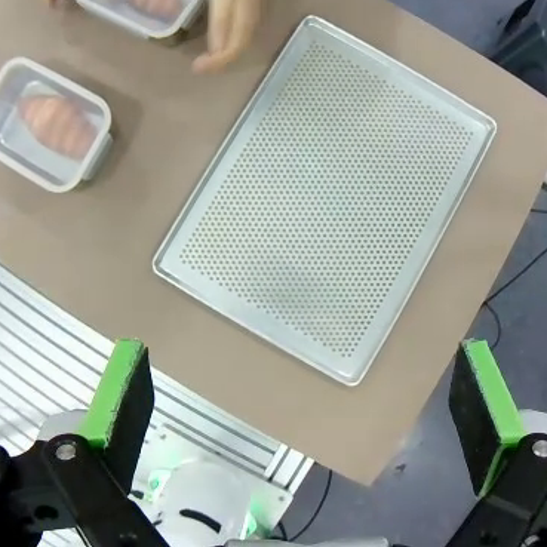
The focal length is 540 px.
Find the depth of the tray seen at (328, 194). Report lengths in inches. 27.3 inches.
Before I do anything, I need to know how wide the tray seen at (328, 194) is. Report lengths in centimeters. 30.9 centimeters.
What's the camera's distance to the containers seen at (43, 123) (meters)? 0.651 meters.
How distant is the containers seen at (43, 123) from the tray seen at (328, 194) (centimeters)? 39.1 centimeters.
